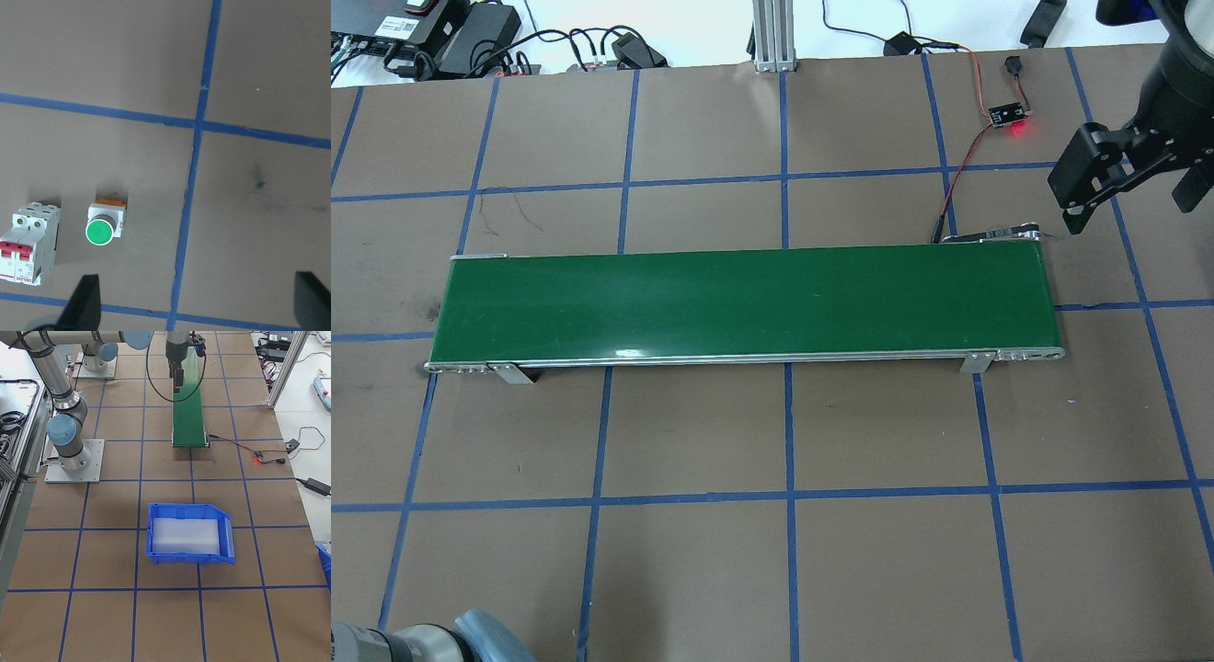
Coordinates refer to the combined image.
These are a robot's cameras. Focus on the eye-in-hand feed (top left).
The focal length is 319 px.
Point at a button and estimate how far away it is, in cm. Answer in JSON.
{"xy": [105, 223], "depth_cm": 30.9}
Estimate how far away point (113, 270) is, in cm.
38.2
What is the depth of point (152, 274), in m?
0.383
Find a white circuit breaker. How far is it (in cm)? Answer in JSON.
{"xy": [27, 243], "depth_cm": 30.5}
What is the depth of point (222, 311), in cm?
39.3
